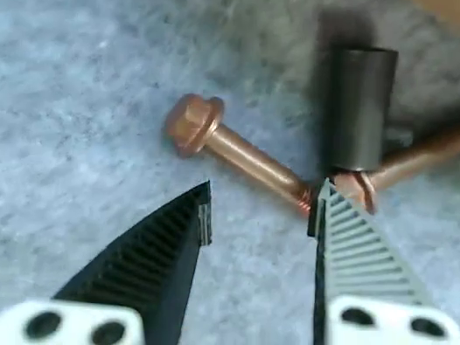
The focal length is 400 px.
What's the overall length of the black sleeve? It's 36 mm long.
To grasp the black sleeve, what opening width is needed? I'd put it at 17 mm.
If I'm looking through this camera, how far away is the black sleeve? Approximately 110 mm.
